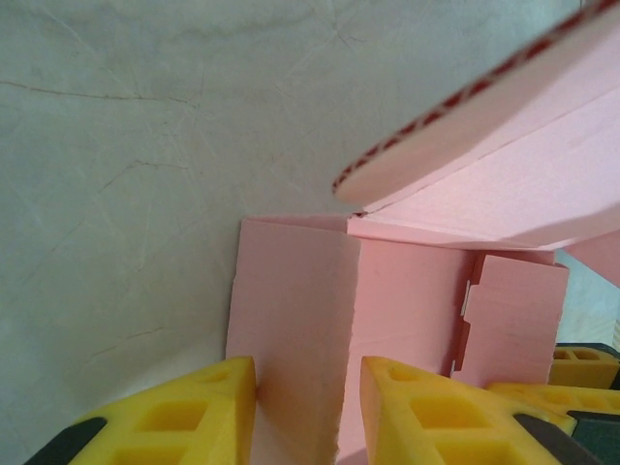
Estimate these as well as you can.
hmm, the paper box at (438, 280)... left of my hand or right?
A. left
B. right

B

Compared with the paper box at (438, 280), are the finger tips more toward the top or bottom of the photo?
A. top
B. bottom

B

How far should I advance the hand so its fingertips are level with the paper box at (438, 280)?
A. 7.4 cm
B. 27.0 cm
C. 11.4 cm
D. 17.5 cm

A

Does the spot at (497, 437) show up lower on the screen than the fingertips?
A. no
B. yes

B

